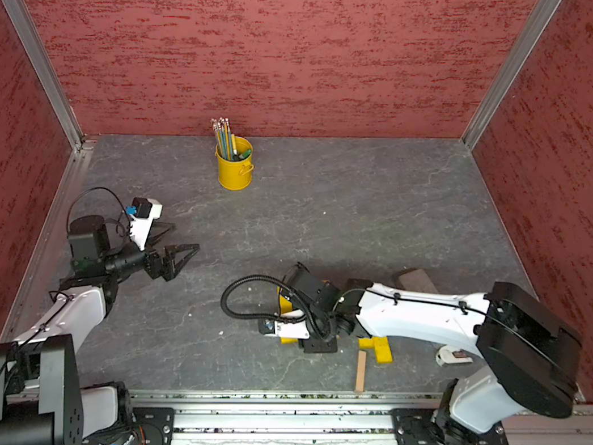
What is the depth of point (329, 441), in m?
0.75
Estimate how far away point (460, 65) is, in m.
1.07
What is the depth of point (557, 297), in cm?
91.8
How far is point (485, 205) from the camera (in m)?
1.09
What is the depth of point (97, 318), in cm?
62.0
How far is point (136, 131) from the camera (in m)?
1.25
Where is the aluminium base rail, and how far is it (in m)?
(323, 435), 0.760 m
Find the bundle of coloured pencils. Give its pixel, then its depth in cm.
(226, 141), 104.3 cm
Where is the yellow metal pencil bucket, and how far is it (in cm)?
(237, 175), 106.8 cm
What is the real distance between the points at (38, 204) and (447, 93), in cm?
114.0
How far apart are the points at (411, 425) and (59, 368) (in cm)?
64.3
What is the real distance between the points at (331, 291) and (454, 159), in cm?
73.1
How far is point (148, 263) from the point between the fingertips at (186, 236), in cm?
10.5
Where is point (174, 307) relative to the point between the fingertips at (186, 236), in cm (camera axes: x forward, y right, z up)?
6.2, -3.7, -16.6
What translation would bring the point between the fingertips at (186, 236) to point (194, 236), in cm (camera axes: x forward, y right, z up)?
18.2, -0.9, -2.7
